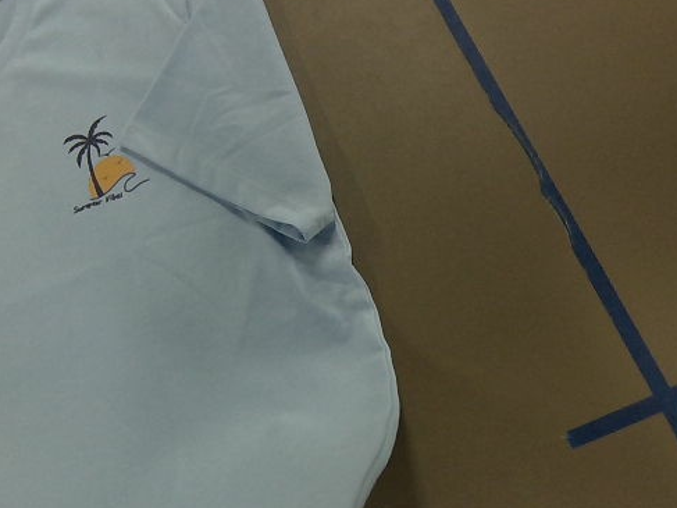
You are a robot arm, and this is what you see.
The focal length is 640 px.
> What's the range from the camera to the point at <578, 482>?
A. 21.3cm B. 63.5cm C. 109.7cm D. 36.8cm
D. 36.8cm
> Camera distance of the point at <223, 266>?
A. 44.0cm B. 91.3cm
A. 44.0cm
> Distance from the point at <24, 299> to the point at <173, 85>?
A. 46.7cm B. 30.1cm C. 19.3cm
C. 19.3cm
